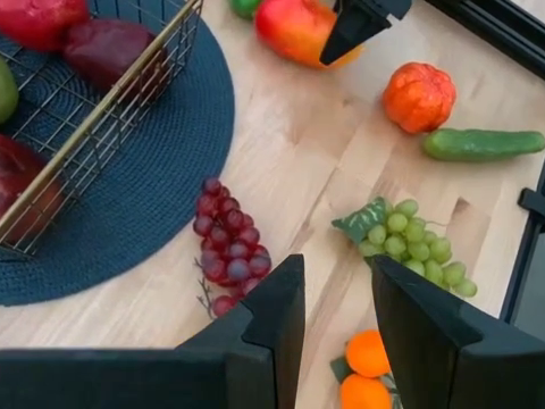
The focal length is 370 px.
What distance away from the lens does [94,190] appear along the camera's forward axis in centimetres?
34.0

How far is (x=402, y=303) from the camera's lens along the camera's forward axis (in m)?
0.077

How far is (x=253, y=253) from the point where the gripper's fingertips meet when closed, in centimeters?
20.1

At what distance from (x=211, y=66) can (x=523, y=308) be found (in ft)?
1.441

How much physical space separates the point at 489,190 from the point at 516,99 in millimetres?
153

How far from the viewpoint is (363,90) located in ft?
1.404

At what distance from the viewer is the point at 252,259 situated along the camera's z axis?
0.297 meters

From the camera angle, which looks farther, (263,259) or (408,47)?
(408,47)

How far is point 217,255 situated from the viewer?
304mm

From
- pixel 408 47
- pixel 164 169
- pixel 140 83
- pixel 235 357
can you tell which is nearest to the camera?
pixel 235 357

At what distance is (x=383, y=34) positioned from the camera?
1.506 ft

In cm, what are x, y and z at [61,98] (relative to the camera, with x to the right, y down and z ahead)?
(-19.6, -9.9, 36.0)

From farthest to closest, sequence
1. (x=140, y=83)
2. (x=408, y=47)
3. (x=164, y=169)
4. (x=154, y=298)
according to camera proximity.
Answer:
1. (x=408, y=47)
2. (x=164, y=169)
3. (x=154, y=298)
4. (x=140, y=83)

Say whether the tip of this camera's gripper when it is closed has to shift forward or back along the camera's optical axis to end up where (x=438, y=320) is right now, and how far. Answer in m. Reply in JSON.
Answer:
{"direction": "back", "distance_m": 0.045}

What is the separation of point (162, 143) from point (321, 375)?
261mm

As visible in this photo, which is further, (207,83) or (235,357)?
(207,83)

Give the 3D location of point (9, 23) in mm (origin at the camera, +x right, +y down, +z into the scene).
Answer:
(-214, -148, 319)

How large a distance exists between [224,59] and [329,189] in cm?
18.2

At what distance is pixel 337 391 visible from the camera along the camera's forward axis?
0.322 m

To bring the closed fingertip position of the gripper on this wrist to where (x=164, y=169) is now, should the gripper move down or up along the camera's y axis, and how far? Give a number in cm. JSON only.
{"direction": "up", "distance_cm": 5.3}

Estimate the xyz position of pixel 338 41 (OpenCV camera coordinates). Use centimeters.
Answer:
(6.5, -15.9, 35.4)

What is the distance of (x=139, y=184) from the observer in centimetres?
34.8

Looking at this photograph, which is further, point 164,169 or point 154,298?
point 164,169

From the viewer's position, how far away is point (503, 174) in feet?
1.402

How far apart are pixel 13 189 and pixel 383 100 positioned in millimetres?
351

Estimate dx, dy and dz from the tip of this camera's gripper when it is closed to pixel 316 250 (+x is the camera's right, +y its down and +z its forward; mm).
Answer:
(24, 25, 251)

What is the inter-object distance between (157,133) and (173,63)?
6.7 cm
